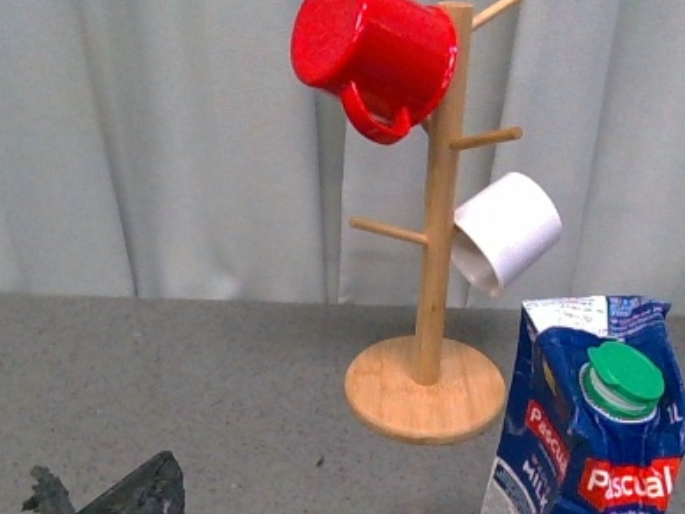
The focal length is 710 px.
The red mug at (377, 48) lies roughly 33 cm from the fingertips.
